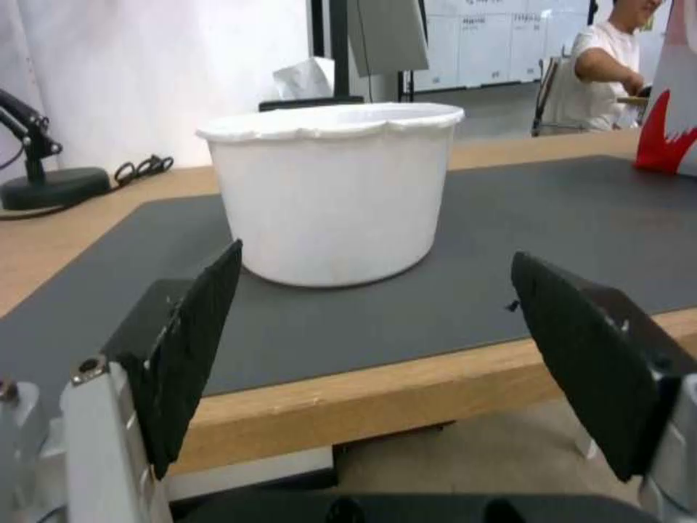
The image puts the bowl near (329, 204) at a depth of 9.4 inches.
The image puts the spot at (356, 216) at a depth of 9.7 inches.
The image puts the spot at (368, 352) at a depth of 8.2 inches.
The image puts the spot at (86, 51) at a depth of 27.3 inches.
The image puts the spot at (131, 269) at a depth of 12.6 inches.
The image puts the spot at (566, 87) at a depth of 76.9 inches.
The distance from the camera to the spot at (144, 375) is 2.9 inches.
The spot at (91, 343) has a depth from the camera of 8.8 inches.
